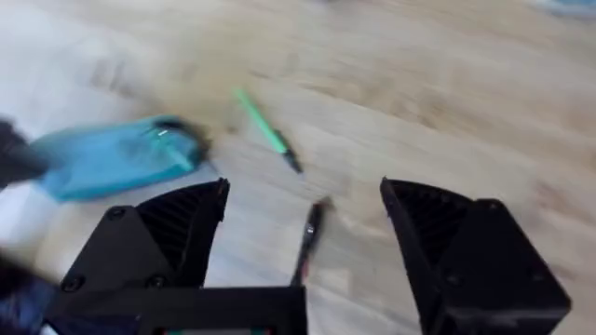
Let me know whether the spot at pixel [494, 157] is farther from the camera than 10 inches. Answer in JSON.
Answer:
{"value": true}
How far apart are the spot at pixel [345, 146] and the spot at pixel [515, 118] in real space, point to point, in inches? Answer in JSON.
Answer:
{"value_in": 7.9}
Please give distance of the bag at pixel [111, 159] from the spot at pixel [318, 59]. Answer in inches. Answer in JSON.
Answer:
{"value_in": 11.3}
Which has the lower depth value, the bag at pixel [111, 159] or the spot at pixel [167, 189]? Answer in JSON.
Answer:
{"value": "bag at pixel [111, 159]"}
